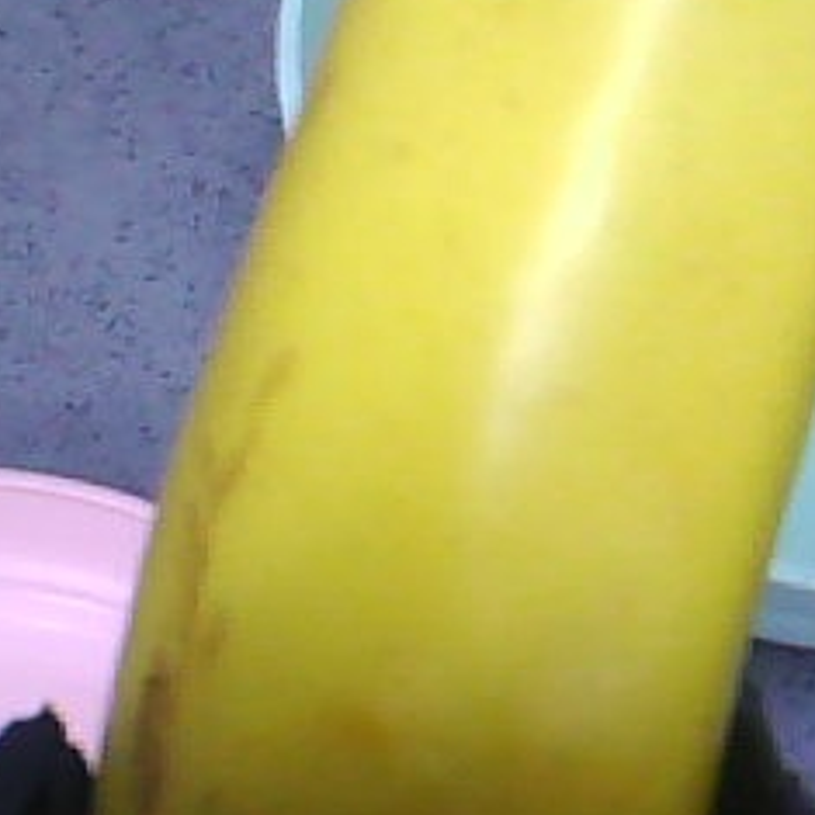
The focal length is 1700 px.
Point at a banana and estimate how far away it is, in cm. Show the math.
Position in the image: (490, 452)
Opposite edges: (172, 478), (755, 606)
Span in pixels = √((755 - 172)² + (606 - 478)²) = 597 px
Real span ≈ 3.7 cm
Depth = focal length · real span / span in pixels = 1700 · 3.7 / 597 = 10.5 cm
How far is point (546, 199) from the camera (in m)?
0.098
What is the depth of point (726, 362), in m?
0.101
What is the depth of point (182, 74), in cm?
39.3
